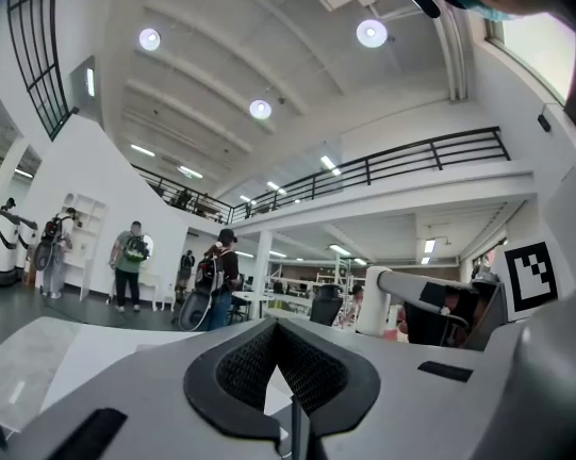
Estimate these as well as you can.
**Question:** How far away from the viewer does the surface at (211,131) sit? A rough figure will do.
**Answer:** approx. 527 centimetres

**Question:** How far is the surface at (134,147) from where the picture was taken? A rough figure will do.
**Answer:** approx. 490 centimetres

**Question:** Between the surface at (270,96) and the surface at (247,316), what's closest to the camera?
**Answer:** the surface at (247,316)

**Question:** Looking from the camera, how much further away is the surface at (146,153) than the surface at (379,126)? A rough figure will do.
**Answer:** approx. 234 centimetres

